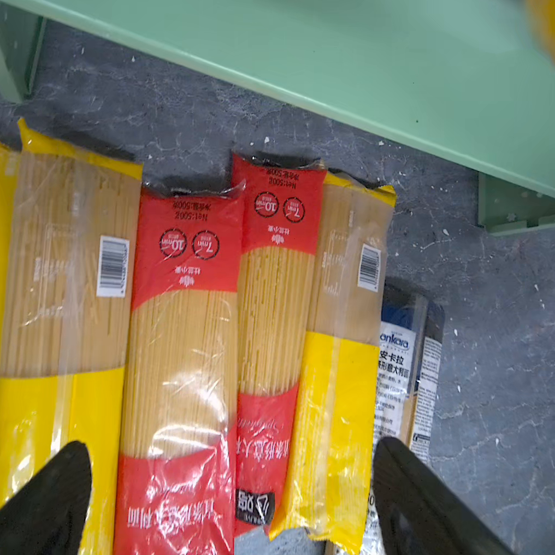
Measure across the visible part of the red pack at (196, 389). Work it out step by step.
Actual span ≈ 8.0 cm
Edge pixels: (125, 386), (236, 392)
Span in pixels = √((236 - 125)² + (392 - 386)²) = 111 px
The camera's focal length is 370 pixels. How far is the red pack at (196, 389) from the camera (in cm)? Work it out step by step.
Distance from the camera = focal length × actual span / span in pixels = 370 × 8.0 / 111 = 26.7 cm
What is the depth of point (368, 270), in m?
0.339
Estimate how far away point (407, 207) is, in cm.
39.9
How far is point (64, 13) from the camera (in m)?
0.175
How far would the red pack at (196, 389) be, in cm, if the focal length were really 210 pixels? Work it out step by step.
Distance from the camera = focal length × actual span / span in pixels = 210 × 8.0 / 111 = 15.1 cm
